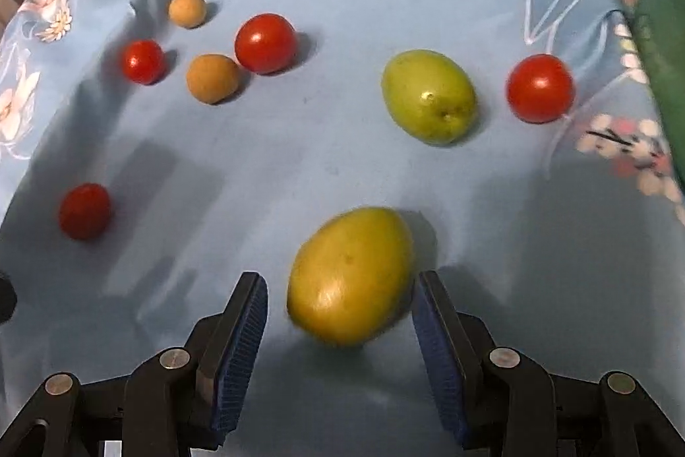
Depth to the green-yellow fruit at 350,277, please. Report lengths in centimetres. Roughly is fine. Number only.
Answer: 11
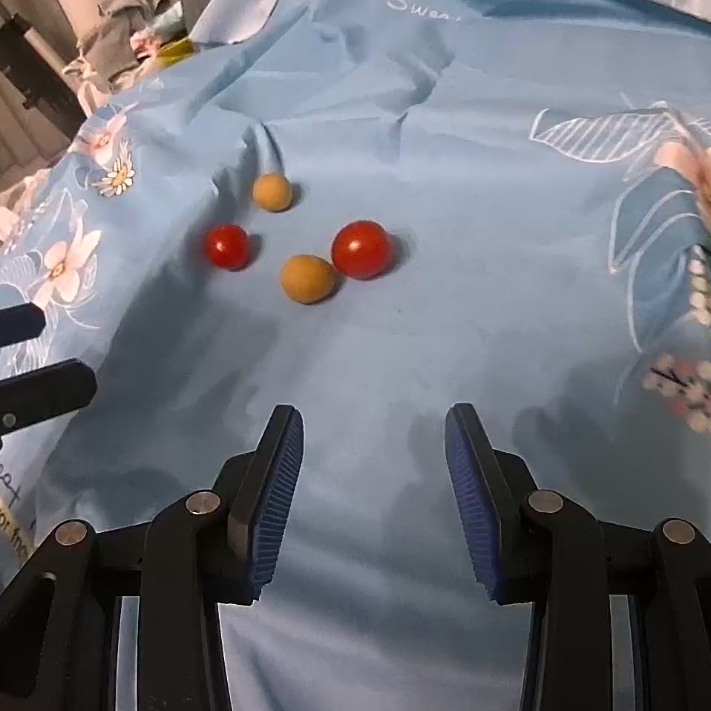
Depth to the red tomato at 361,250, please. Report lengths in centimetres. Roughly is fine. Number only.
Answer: 23
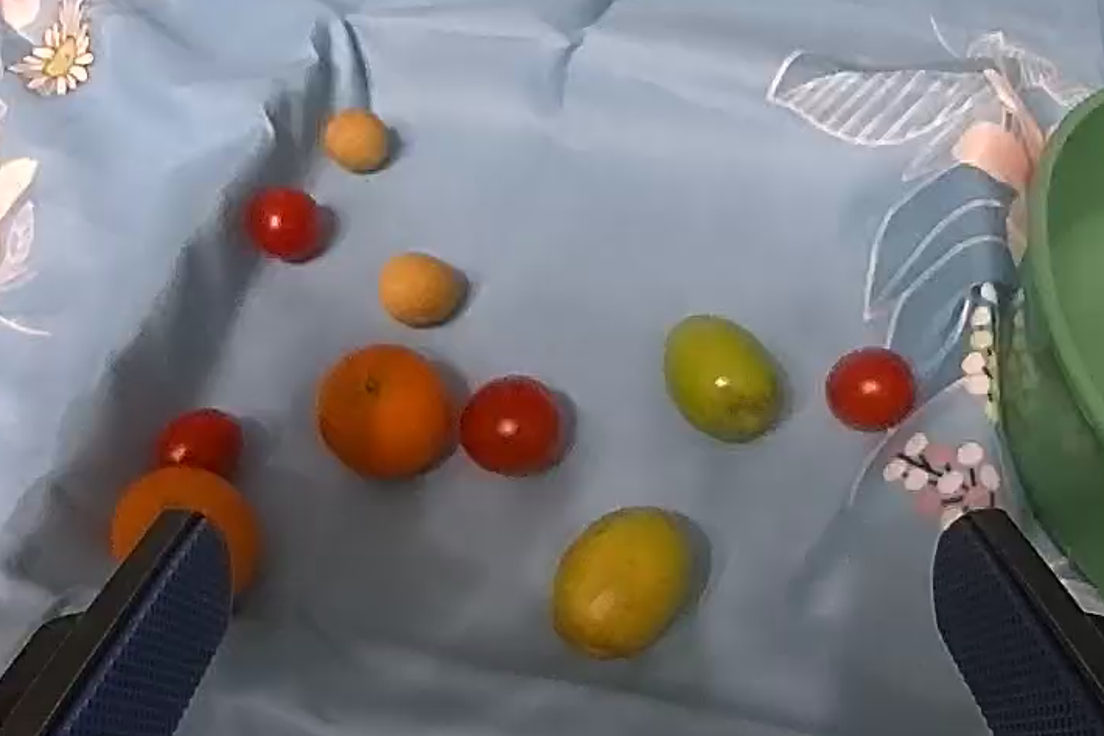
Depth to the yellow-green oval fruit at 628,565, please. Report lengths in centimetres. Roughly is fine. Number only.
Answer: 25
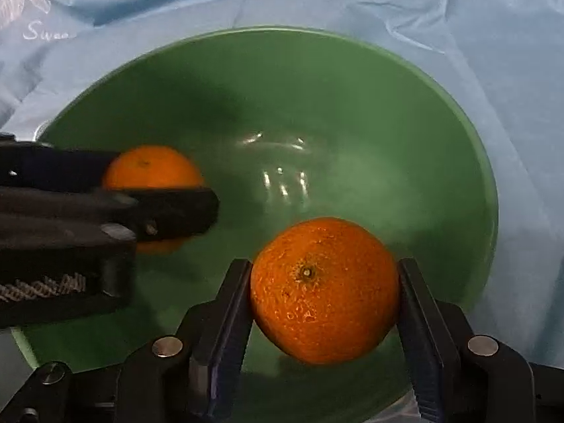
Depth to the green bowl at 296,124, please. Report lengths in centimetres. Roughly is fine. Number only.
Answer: 25
